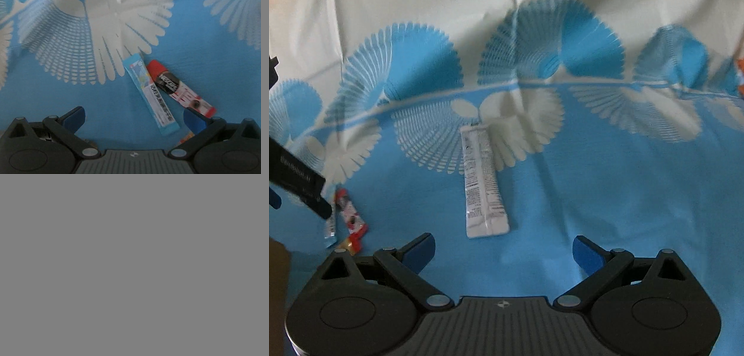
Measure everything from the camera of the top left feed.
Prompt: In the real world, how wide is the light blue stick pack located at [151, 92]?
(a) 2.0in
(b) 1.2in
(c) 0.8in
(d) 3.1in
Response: c

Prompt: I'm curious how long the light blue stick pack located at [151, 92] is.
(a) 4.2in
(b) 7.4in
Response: a

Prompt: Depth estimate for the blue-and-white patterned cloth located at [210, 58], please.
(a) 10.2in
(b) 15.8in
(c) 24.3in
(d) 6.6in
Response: d

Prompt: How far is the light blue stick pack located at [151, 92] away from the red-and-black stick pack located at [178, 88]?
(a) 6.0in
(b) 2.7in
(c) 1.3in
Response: c

